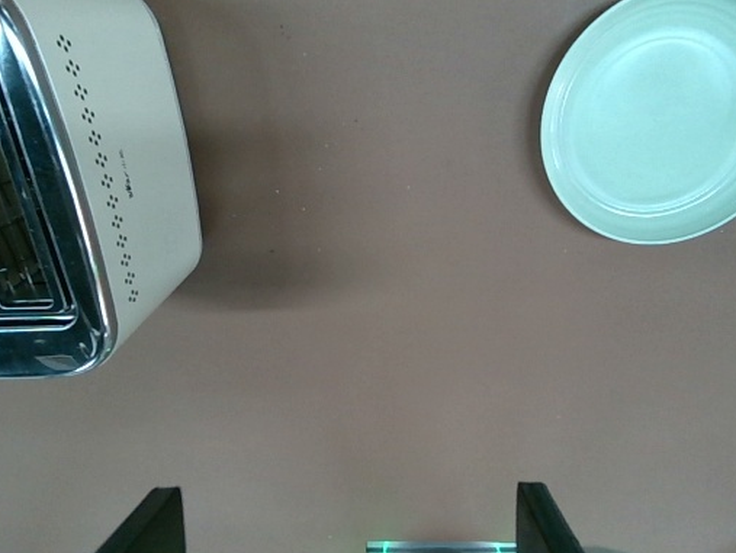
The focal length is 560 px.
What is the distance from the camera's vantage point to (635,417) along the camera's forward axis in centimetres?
56.5

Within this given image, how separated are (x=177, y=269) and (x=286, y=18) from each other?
21.8 centimetres

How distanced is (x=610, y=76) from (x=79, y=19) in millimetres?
373

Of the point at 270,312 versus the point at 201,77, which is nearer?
the point at 201,77

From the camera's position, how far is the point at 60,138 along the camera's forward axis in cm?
31.8

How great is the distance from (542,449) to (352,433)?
0.205 metres

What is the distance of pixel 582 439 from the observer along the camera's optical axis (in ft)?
1.907

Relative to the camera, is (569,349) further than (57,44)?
Yes

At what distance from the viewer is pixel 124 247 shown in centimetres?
37.4

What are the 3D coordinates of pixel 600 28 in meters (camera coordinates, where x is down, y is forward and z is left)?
(-0.184, 0.410, -0.172)

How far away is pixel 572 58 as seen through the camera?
42.0 centimetres

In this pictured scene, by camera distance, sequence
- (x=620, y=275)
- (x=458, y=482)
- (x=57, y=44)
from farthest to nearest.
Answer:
(x=458, y=482), (x=620, y=275), (x=57, y=44)

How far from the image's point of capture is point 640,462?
23.13 inches

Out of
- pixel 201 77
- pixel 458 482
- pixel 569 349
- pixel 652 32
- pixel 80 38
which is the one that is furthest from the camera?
pixel 458 482

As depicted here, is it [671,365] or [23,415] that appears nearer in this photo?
[671,365]

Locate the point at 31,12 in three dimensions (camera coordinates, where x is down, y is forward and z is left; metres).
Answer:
(-0.140, 0.305, 0.178)

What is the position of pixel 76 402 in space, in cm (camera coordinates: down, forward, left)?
(13.8, 61.9, 31.8)

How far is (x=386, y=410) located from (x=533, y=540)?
1.532 feet

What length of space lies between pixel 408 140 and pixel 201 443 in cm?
40.3

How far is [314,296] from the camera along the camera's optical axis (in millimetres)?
542

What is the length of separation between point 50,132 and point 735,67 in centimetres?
47.7

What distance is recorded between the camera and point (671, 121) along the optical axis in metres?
0.443

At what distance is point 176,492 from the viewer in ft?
0.489
